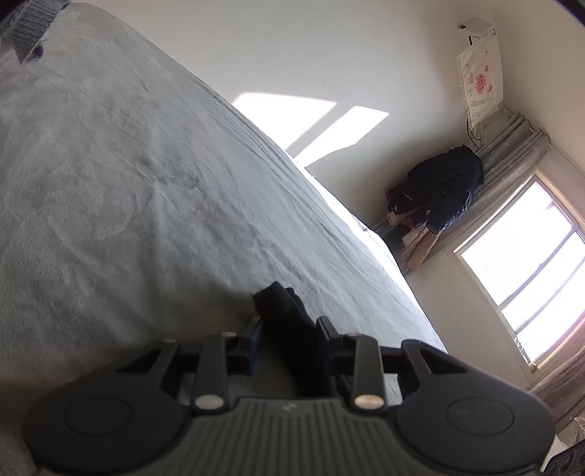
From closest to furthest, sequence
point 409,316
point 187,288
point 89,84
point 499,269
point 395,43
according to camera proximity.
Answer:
point 187,288, point 89,84, point 409,316, point 395,43, point 499,269

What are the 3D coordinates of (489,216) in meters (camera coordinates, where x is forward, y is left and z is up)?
(1.997, -1.843, 0.378)

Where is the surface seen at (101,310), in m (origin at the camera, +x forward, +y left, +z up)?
(0.090, 0.075, -0.021)

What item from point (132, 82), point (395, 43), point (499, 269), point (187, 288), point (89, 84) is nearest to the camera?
point (187, 288)

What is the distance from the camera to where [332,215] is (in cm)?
78.4

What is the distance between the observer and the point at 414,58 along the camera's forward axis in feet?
4.162

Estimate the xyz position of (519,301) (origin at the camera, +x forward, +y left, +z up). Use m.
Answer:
(1.758, -2.047, -0.388)

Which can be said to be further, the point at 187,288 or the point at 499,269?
the point at 499,269

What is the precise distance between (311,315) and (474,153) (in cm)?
260.4

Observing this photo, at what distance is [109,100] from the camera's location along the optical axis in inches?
7.64

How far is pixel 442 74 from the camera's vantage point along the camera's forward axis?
1404 millimetres

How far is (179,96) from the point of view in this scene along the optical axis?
37.9 cm

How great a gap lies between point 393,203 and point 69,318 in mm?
2338

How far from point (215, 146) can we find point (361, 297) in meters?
0.317

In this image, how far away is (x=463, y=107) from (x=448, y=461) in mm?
2582

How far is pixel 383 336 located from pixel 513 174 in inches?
100.87

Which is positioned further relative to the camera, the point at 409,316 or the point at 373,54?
the point at 373,54

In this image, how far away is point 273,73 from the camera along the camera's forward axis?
45.73 inches

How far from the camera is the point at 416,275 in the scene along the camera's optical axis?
2278 mm

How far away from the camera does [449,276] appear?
2.108 m

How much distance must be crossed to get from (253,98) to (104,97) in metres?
1.244

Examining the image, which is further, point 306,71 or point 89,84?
point 306,71

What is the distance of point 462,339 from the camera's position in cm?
188.1
